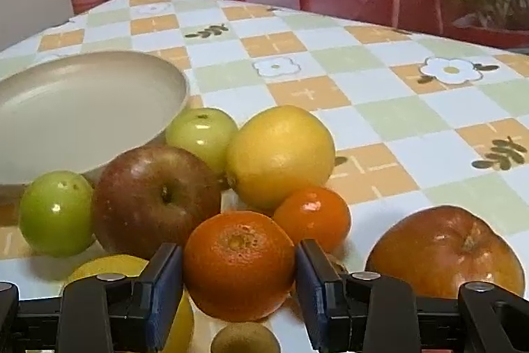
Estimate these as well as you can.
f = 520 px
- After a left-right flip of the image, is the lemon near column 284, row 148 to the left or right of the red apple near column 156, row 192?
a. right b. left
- b
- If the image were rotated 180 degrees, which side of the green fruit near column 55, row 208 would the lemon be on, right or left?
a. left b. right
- a
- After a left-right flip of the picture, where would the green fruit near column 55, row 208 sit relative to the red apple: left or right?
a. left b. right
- b
